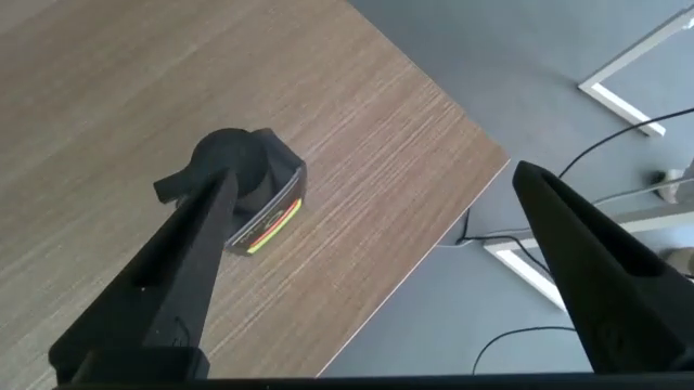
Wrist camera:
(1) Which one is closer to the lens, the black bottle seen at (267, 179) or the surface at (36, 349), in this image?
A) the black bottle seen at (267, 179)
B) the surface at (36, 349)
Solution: A) the black bottle seen at (267, 179)
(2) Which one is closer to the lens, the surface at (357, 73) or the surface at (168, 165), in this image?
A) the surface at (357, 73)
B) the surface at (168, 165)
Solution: B) the surface at (168, 165)
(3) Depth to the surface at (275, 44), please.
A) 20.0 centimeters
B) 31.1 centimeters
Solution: B) 31.1 centimeters
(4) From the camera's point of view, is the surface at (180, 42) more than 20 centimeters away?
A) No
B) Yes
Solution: B) Yes
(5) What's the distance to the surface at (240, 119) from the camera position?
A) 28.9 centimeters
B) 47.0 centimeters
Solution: A) 28.9 centimeters
